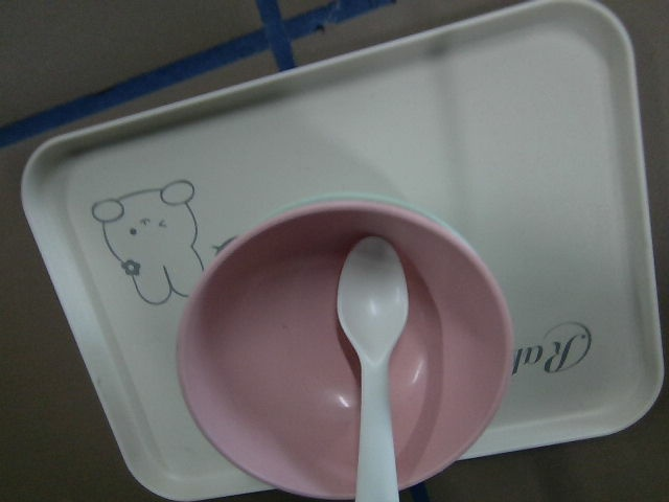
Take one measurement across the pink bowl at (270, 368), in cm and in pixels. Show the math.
True size ~ 13.3 cm
Edges: (181, 380), (508, 315)
Size in the image = sqrt((508 - 181)**2 + (380 - 315)**2) = 333 px
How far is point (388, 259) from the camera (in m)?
0.222
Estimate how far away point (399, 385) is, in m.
0.235
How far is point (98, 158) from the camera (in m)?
0.257
